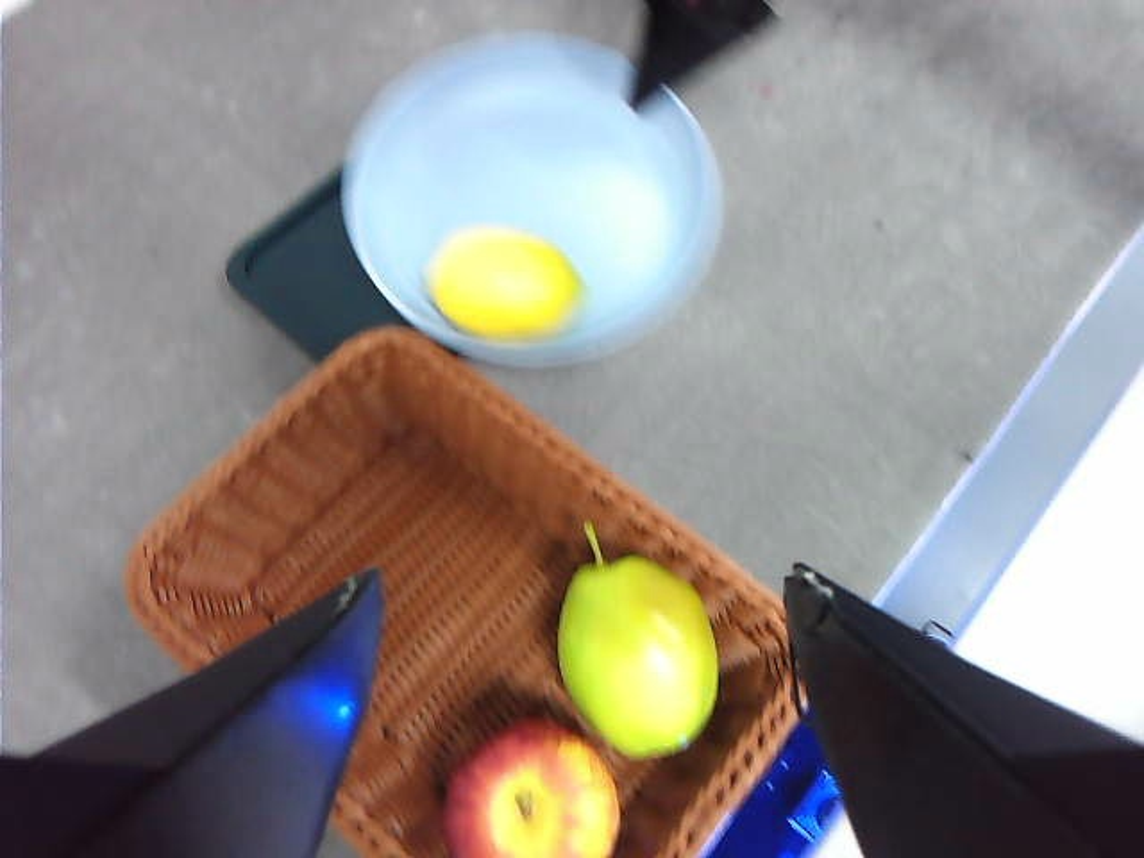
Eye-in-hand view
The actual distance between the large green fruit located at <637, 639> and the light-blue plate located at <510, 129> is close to 0.359 meters.
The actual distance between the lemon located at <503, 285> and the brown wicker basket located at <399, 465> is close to 0.121 meters.
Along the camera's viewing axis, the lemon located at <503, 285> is 0.458 meters out.
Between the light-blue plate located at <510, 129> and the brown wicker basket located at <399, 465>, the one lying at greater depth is the light-blue plate.
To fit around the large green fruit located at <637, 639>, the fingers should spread 0.078 meters.
